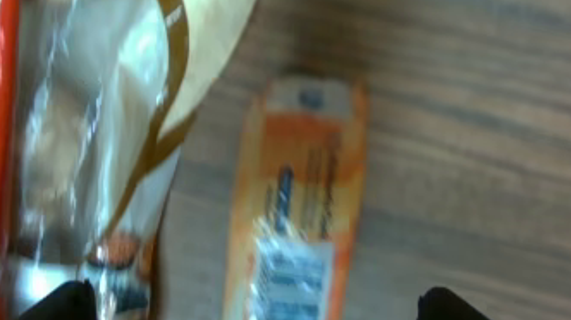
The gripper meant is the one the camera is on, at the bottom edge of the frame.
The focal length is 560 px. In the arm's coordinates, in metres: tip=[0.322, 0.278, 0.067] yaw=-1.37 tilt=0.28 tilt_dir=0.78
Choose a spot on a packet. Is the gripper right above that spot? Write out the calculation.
Packet: pixel (303, 147)
Going straight down, the gripper lands at: (277, 260)
Offset right in the picture ≈ 0.005 m
Offset up in the picture ≈ 0.024 m
Picture right, in the arm's axes = (cos(yaw), sin(yaw)) = (cos(-1.37), sin(-1.37)) = (0.199, -0.980)
Picture up, in the arm's axes = (-sin(yaw), cos(yaw)) = (0.980, 0.199)
Move = offset right × picture right + offset up × picture up = 0.005 × (0.199, -0.980) + 0.024 × (0.980, 0.199) = (0.025, 0.000) m
Target = tip + move = (0.322, 0.278) + (0.025, 0.000) = (0.347, 0.278) m
Length of the move = √(0.025² + 0.000²) = 0.025 m
Lined up (within 0.02 m)? 0.025 ≥ 0.02, so no
